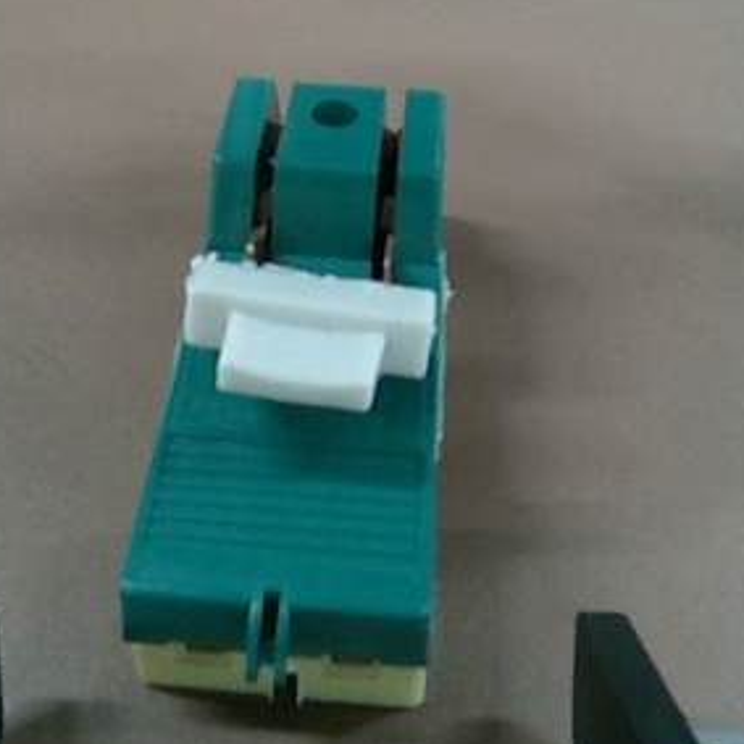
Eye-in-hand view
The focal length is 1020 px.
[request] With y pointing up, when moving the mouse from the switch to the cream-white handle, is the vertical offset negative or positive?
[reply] positive
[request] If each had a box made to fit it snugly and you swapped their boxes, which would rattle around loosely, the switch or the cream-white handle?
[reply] the cream-white handle
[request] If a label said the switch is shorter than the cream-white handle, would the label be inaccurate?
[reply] yes
